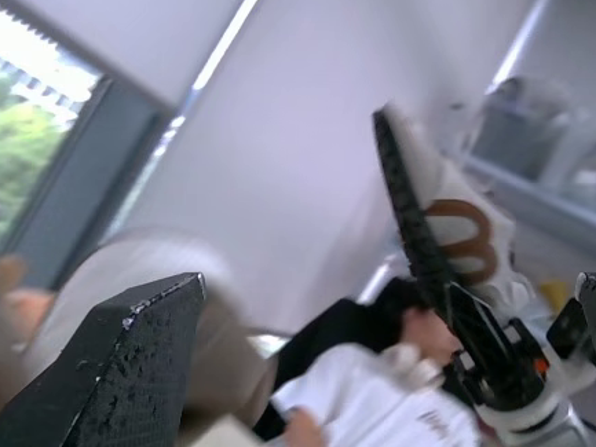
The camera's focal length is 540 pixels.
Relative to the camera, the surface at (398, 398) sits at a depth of 1.252 m.
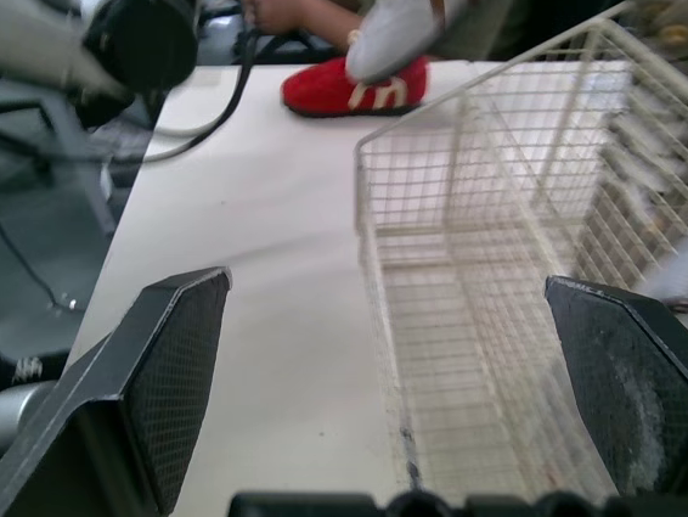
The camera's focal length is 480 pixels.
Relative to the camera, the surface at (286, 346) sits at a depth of 0.304 m.
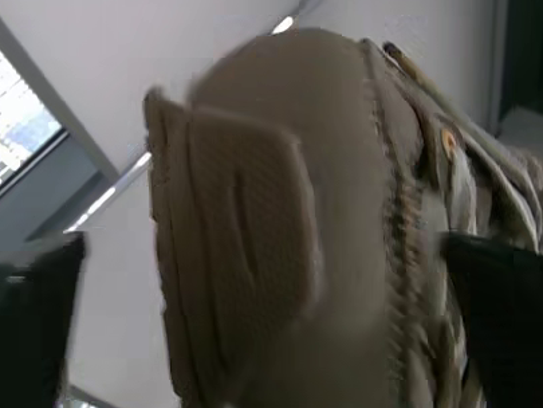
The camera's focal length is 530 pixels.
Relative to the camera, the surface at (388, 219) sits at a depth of 0.102 m.
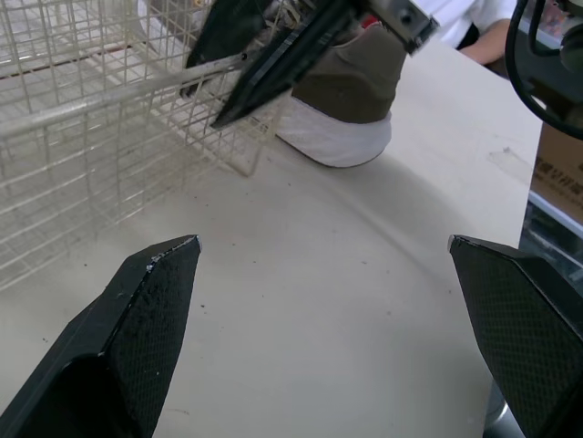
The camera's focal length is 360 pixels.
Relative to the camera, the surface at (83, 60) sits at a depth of 0.244 m.
